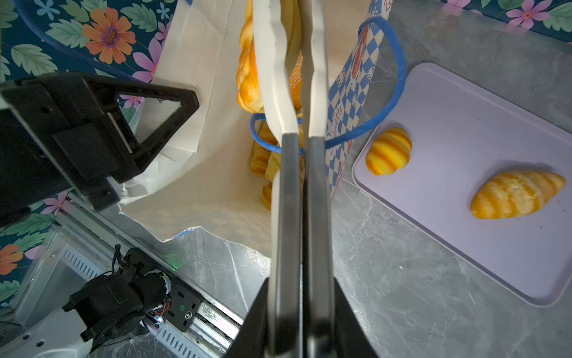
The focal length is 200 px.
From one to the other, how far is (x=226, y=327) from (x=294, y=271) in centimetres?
44.9

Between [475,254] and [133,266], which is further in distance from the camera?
[133,266]

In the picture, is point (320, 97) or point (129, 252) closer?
point (320, 97)

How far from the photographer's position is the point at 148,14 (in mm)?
475

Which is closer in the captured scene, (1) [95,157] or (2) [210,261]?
(1) [95,157]

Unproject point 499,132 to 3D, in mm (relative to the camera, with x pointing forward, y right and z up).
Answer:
(371, 371, 71)

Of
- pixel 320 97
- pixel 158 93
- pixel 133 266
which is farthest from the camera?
pixel 133 266

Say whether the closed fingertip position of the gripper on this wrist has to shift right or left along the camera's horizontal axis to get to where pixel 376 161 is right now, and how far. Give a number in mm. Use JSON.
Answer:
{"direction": "right", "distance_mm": 142}

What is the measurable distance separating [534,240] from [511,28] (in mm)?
391

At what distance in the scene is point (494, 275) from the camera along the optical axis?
347 millimetres

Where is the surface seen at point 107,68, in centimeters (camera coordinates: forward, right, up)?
(44.1, -42.5, 21.6)

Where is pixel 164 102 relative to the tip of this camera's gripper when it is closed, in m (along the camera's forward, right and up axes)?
(0.067, -0.108, 0.104)

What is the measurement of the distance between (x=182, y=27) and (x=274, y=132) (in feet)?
0.520

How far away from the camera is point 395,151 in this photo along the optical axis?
34.9cm

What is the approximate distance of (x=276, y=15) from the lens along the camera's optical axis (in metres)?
0.093

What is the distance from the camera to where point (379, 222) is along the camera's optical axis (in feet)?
1.263

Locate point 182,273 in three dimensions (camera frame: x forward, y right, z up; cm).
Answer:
(42.8, -25.1, -20.1)

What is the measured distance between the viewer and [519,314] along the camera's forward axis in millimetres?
337

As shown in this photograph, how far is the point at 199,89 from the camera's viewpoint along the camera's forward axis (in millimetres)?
189

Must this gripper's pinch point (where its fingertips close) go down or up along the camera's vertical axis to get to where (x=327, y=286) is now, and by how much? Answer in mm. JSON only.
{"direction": "up", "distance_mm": 17}

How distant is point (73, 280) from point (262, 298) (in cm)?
66.3

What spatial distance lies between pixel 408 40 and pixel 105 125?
1.675 ft

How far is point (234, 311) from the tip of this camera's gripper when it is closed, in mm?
396

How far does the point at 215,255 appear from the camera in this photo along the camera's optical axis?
422 mm

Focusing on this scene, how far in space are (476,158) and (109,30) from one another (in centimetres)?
78.1

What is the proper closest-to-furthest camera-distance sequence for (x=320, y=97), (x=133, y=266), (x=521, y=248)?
1. (x=320, y=97)
2. (x=521, y=248)
3. (x=133, y=266)

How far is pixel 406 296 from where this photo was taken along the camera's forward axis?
0.364m
